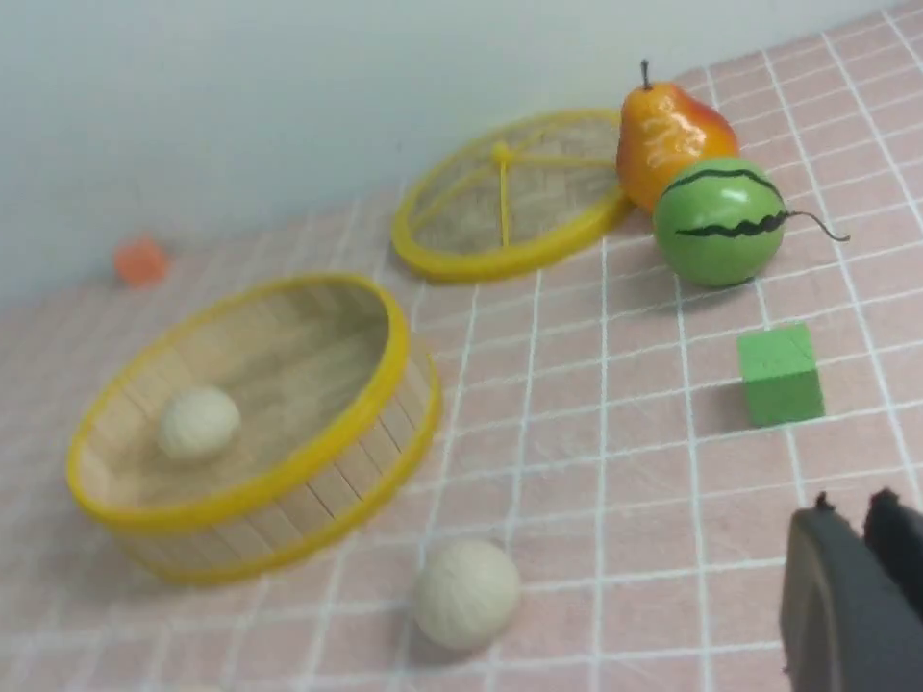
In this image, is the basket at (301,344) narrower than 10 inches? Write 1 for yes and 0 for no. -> 1
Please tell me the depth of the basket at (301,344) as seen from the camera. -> Around 24.3 inches
